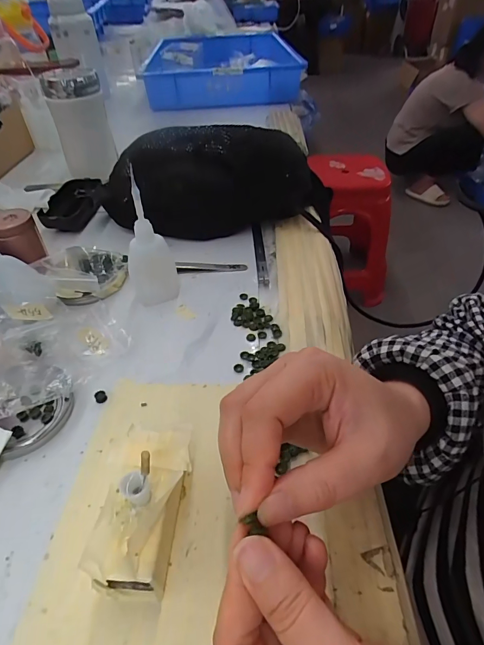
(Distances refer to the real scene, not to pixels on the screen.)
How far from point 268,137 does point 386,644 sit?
1.426 ft

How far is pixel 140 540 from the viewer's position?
0.190 metres

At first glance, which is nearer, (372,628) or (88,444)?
(372,628)

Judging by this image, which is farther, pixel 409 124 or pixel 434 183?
pixel 434 183

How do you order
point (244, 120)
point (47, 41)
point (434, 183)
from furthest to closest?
1. point (434, 183)
2. point (47, 41)
3. point (244, 120)

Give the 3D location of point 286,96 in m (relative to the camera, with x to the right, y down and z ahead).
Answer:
(0.103, -0.521, 0.883)

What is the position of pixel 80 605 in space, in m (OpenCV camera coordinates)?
(-0.084, 0.148, 0.200)

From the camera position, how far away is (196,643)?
188mm

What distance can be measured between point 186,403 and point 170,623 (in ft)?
0.442

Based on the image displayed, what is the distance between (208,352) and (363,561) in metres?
0.185

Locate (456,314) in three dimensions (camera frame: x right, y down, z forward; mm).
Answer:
(201, -8, 360)

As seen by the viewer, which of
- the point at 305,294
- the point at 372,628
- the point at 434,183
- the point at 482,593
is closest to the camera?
the point at 372,628

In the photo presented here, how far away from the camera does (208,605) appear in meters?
0.199

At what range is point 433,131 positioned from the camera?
196.4 centimetres

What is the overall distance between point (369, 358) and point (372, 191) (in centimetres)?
120.0

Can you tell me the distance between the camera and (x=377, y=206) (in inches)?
54.06

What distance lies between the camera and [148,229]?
339 mm

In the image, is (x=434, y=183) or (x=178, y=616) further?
(x=434, y=183)

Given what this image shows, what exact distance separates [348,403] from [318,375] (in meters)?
0.022

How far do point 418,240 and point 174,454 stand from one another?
194.4 cm

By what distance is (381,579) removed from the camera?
0.206m

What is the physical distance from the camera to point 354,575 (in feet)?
0.679

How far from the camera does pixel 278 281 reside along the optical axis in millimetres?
390
